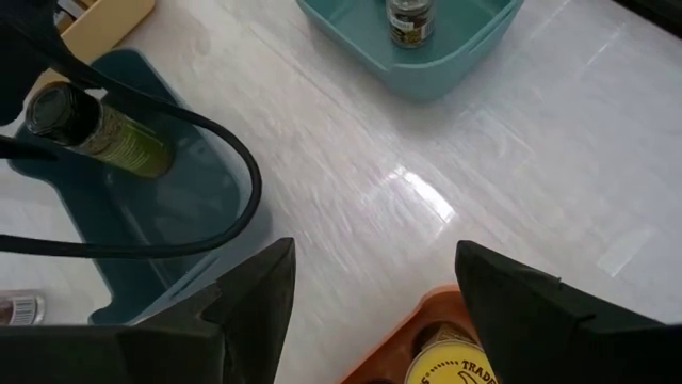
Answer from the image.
How much further along its pointing direction must the tool tip go to reach the level of the yellow lid? Answer in a sentence.
=> The yellow lid lies ahead of the gripper tips, along the gripper axis, by 2.6 cm.
pointing at the dark-lidded jar at <69, 118>: required horizontal and vertical move
Answer in a sentence.
=> You point straight at the dark-lidded jar at <69, 118> after moving 20.9 cm to the left and 2.0 cm up.
left or right of the gripper, the yellow lid? Answer in a sentence.
=> Relative to the end effector, the yellow lid falls on the right.
